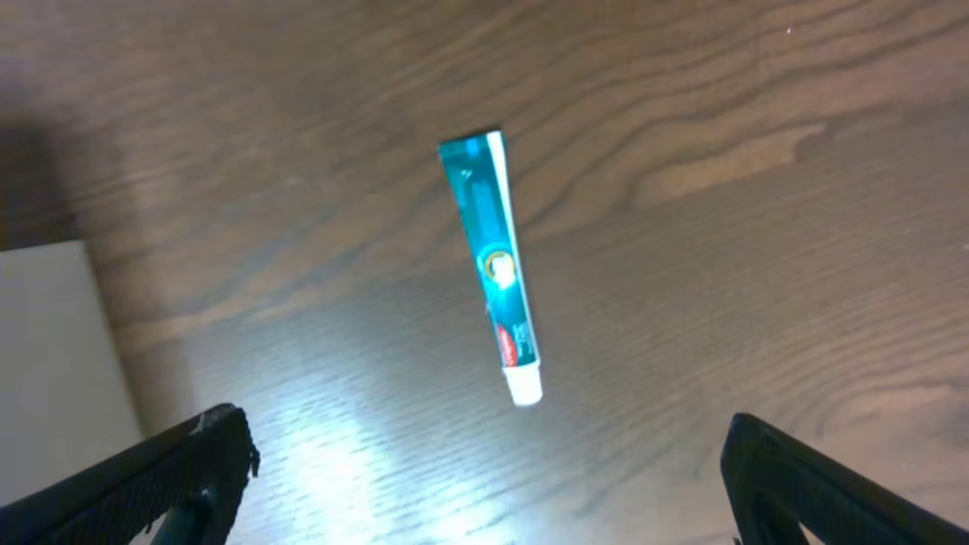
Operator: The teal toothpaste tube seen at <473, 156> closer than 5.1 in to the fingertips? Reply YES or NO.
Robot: NO
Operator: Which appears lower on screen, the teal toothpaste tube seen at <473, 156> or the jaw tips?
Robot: the jaw tips
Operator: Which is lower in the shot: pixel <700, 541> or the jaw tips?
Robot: pixel <700, 541>
